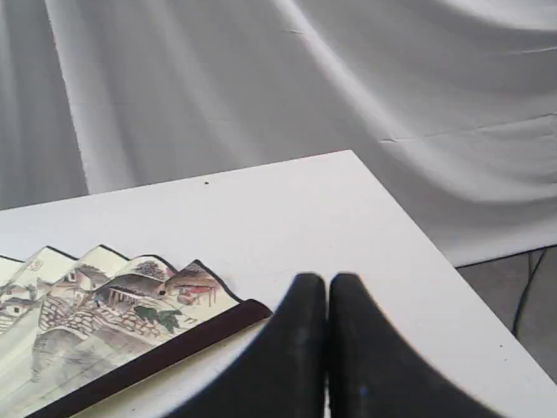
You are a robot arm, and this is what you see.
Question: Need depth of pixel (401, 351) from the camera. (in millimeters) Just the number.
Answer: 84

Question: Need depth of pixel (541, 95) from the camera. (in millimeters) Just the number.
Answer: 1410

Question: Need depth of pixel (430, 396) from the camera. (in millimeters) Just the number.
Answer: 70

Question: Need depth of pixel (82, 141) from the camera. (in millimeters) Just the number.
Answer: 1203

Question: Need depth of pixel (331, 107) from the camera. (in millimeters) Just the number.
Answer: 1272

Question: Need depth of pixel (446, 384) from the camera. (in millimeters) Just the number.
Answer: 74

